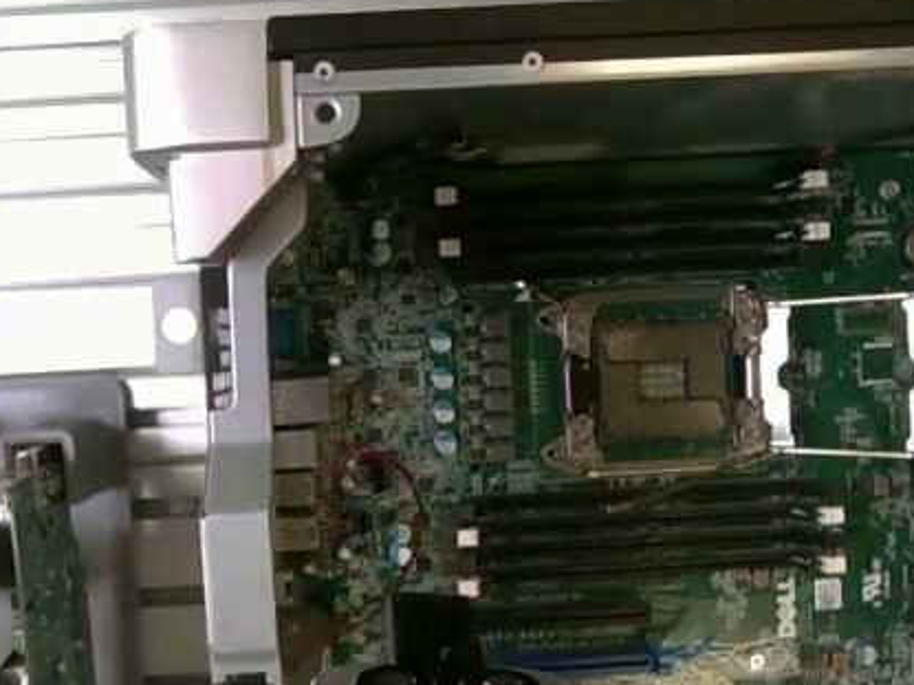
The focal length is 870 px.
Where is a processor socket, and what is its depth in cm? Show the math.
Pixel: (659, 388)
Edges: (565, 385), (750, 376)
Size in pixels = sqrt((750 - 565)^2 + (385 - 376)^2) = 185 px
Physical size: about 7.6 cm
Depth = focal length * physical size / size in pixels = 870 * 7.6 / 185 = 35.7 cm
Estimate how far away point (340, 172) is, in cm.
35.1
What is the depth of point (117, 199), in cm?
37.6
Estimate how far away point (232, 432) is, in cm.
22.1
